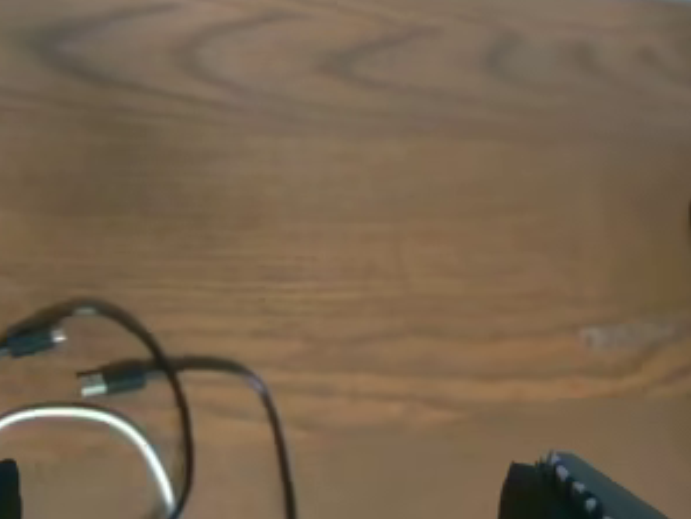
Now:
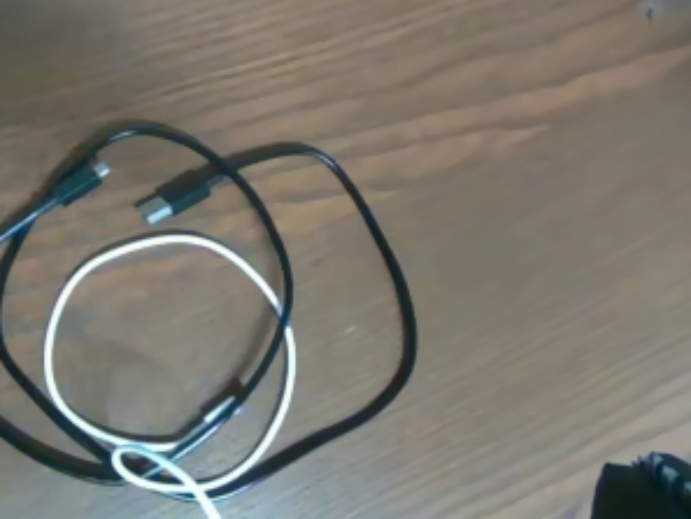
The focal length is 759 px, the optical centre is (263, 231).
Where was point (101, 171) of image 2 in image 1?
[57, 336]
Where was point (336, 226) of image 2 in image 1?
[248, 450]
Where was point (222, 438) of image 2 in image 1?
out of view
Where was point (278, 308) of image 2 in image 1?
[169, 509]
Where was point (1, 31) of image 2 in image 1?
[19, 195]
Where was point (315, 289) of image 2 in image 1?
[209, 502]
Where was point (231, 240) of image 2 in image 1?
[149, 433]
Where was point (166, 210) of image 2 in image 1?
[101, 388]
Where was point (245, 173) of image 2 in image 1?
[182, 376]
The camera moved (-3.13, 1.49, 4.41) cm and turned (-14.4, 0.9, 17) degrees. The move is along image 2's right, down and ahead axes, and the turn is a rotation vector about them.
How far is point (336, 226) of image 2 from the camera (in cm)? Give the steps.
In image 1: (248, 450)
Lens distortion: small
Corrected for the turn = (248, 450) rotated by (14.4, -0.9, -17) degrees = (272, 253)
Disparity in x = 272 - 336 = -64 px
Pixels from centre = 272 - 263 = 9 px
Depth = (focal length · move right - pixels from centre · move ahead) / disparity = (759 · (-3.13) - 9 · 4.41) / (-64) = (-2375.67 - 39.69) / (-64) = -2415.36 / (-64) = 37.7 cm
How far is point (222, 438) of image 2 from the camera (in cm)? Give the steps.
In image 1: out of view, so can't triangulate
Depth ≈ 34.6 cm
